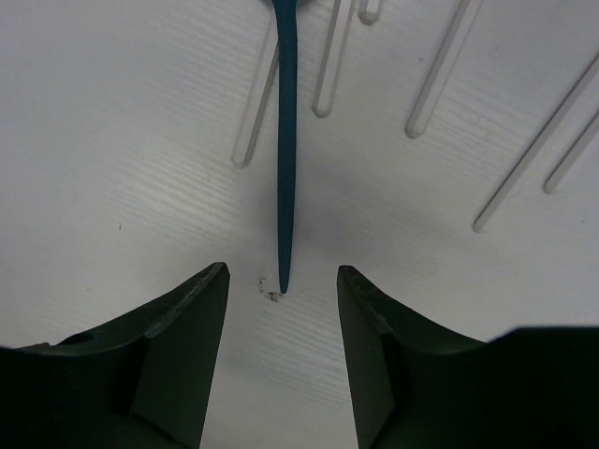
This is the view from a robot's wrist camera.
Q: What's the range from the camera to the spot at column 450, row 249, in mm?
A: 182mm
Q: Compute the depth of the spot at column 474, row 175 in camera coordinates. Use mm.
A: 167mm
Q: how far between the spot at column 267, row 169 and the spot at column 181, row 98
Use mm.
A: 47mm
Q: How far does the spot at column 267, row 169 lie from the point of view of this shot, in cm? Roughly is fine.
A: 17cm
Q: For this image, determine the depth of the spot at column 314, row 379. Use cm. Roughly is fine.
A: 22cm
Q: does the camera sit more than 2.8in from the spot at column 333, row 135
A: Yes
